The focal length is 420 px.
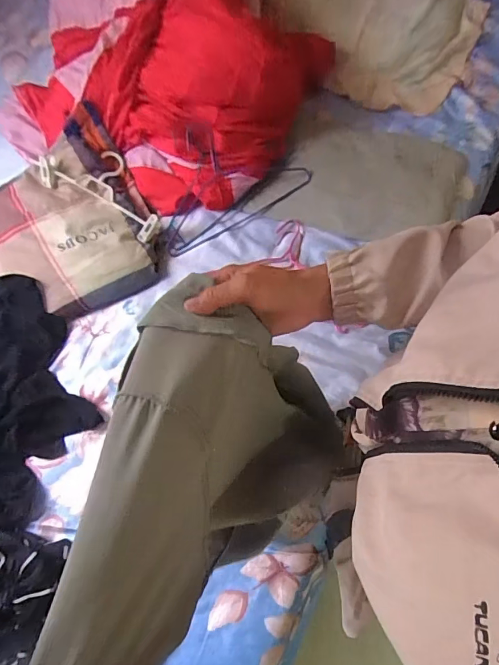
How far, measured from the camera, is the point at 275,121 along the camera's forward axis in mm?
1087

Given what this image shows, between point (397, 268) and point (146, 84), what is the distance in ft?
2.89

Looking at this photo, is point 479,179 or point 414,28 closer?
point 479,179

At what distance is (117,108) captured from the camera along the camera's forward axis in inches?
43.16

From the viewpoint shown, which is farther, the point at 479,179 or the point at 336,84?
the point at 336,84

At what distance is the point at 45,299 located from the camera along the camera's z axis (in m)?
1.04

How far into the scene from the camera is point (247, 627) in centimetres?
71.1

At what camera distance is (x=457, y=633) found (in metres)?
0.18

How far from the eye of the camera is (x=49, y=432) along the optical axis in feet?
3.14

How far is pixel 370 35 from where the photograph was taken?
4.100ft

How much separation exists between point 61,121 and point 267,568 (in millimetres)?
1094

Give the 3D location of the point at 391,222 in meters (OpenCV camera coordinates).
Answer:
(0.352, -0.239, 1.072)

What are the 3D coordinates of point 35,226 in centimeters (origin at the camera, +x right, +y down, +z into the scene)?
(-44.7, -19.6, 107.8)

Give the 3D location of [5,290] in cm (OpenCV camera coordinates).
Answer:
(-52.0, -6.1, 106.4)

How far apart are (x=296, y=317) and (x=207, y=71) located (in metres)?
0.81

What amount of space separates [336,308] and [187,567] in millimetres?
291

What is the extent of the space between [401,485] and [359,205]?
2.999ft

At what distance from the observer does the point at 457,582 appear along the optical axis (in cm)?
19.3

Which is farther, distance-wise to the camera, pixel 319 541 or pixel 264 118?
pixel 264 118

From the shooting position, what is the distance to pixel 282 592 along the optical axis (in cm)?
71.0

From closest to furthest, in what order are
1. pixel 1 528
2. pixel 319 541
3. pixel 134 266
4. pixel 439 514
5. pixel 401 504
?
pixel 439 514, pixel 401 504, pixel 319 541, pixel 1 528, pixel 134 266

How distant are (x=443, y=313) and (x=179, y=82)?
3.235 ft

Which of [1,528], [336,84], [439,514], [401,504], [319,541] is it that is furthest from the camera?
[336,84]
